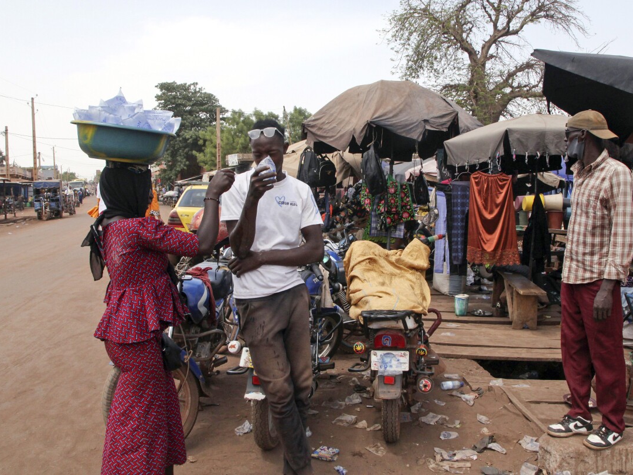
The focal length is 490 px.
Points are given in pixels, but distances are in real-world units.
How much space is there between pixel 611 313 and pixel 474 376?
1.93 meters

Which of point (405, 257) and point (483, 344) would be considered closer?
point (405, 257)

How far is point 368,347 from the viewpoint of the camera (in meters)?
3.75

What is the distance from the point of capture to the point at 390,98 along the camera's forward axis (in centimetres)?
700

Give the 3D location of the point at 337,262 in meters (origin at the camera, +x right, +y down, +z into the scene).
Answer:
(0.23, 0.28, 5.44)

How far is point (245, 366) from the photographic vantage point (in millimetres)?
3428

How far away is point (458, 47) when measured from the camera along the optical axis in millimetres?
21536

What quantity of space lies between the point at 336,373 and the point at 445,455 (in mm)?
1737

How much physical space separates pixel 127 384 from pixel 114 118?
1.37 metres

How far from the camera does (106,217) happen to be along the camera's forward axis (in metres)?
2.60

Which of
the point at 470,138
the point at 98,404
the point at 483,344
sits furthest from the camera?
the point at 470,138

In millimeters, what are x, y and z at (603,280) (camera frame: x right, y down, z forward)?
(1794, 266, 3017)

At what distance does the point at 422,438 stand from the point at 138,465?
6.79 feet

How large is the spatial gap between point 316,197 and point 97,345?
806 centimetres

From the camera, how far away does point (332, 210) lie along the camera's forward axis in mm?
12541

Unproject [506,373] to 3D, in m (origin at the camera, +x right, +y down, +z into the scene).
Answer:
(2.22, 1.59, 5.67)

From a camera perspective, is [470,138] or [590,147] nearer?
[590,147]

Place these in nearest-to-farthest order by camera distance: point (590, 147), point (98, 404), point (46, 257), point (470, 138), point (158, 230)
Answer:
1. point (158, 230)
2. point (590, 147)
3. point (98, 404)
4. point (470, 138)
5. point (46, 257)

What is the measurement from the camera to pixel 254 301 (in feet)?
8.89

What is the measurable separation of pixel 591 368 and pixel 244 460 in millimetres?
2453

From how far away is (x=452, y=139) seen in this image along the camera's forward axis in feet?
22.9

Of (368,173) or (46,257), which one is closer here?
(368,173)

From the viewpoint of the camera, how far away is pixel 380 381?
3447mm
